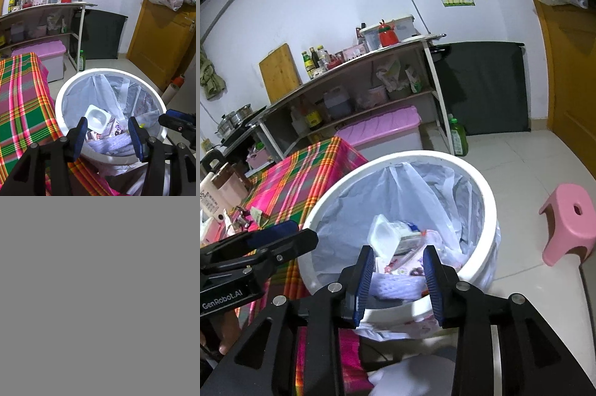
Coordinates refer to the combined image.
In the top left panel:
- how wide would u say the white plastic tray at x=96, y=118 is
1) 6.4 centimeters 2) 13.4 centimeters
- 1)
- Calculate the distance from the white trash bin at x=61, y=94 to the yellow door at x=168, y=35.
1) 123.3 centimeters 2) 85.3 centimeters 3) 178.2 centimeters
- 1)
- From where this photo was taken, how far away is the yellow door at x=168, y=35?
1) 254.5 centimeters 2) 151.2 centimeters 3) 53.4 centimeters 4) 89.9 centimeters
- 4)
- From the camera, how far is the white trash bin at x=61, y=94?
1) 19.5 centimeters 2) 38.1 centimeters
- 1)
